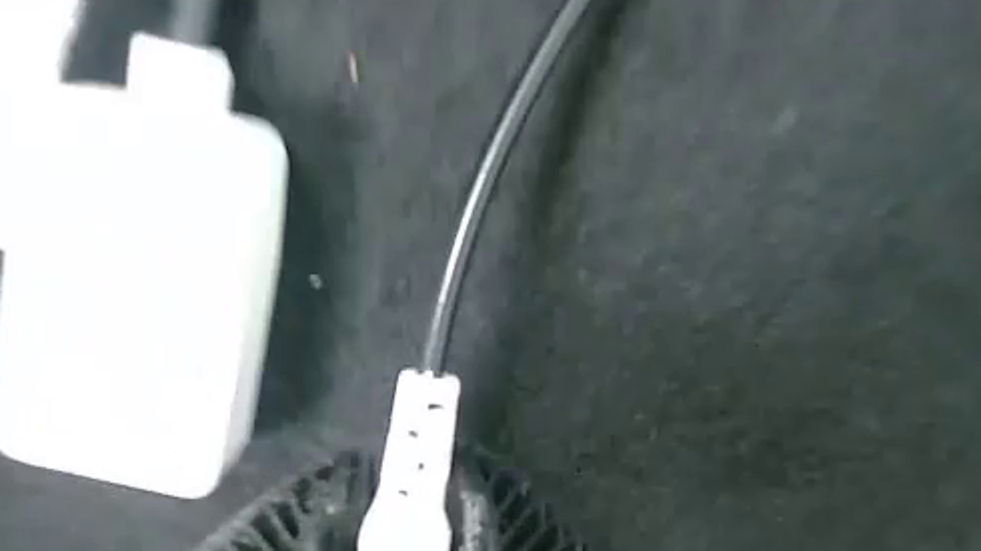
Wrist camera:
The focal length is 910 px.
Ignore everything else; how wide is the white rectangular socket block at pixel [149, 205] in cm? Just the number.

3.0

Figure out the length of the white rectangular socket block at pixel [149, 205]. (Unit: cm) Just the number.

5.4

